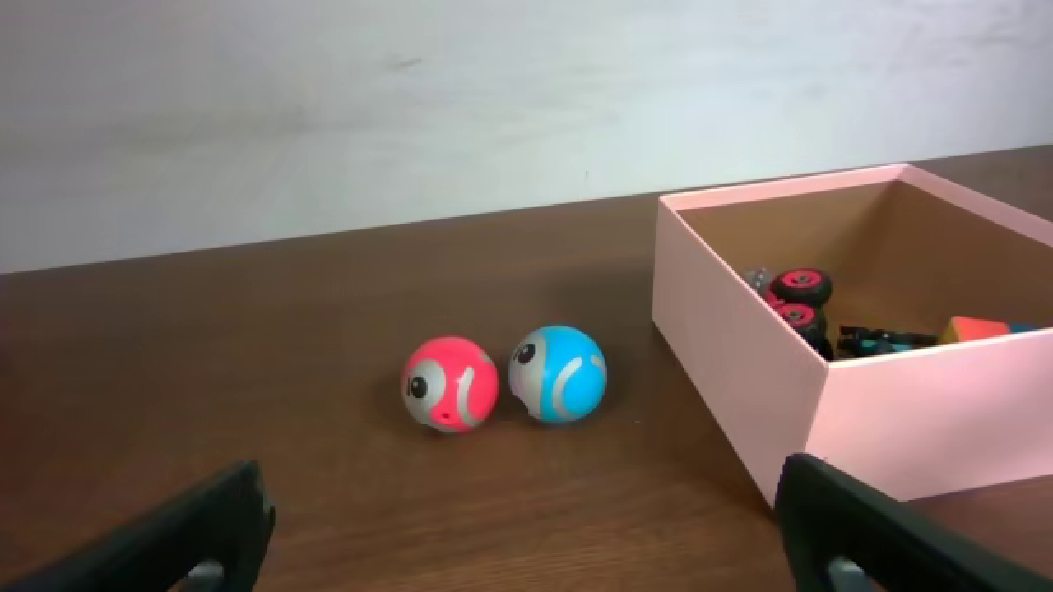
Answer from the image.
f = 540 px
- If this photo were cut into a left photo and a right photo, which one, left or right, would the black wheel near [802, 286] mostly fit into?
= right
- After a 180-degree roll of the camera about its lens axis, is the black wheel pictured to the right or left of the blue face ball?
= left
